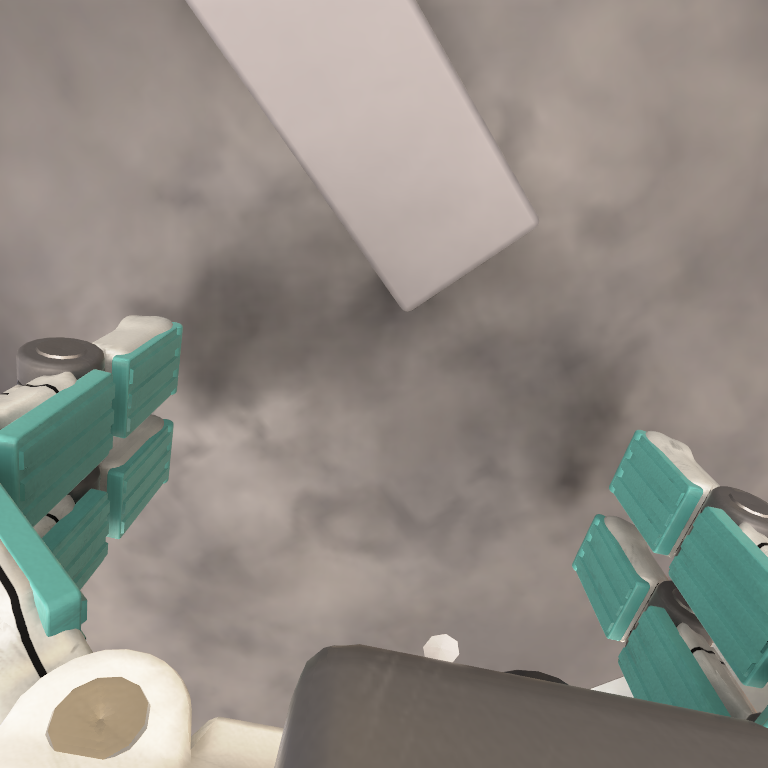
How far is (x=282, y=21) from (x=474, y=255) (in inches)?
2.57

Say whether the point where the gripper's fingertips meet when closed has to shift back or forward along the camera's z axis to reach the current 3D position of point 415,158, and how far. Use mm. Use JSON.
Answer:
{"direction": "back", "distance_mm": 25}

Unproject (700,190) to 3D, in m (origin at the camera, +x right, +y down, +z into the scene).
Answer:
(0.082, -0.050, 0.139)

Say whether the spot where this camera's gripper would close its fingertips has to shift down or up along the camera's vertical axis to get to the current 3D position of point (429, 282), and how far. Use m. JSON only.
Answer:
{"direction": "up", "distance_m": 0.045}

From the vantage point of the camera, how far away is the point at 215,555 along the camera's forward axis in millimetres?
188

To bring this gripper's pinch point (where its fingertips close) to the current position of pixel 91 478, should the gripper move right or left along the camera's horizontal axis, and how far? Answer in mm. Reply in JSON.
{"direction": "left", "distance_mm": 66}

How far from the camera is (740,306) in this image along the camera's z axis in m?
0.150

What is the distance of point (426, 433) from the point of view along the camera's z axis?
16.8 centimetres

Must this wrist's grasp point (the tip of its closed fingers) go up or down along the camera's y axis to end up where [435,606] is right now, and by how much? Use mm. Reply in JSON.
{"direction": "down", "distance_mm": 61}

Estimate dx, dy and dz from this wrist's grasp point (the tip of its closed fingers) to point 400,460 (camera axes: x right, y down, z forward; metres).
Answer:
(0.002, 0.005, 0.023)

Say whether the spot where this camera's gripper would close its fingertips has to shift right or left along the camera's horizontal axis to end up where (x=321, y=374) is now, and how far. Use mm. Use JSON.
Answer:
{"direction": "left", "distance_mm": 22}

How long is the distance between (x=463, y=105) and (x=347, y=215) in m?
0.035

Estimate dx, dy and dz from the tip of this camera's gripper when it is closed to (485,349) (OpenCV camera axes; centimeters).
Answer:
(2.7, -2.9, 0.8)

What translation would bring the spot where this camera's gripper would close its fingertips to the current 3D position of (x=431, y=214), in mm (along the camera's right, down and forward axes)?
(8, -60, -20)

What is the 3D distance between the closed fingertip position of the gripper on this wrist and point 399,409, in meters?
0.020

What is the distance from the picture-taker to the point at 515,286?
14.9 cm

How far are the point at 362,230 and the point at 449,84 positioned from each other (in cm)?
3.7

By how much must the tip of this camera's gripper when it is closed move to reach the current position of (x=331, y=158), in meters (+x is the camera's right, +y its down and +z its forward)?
(-0.015, -0.071, -0.025)

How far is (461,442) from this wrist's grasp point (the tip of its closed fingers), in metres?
0.030

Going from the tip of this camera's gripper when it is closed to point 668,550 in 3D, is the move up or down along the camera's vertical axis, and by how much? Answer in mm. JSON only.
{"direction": "down", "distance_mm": 19}
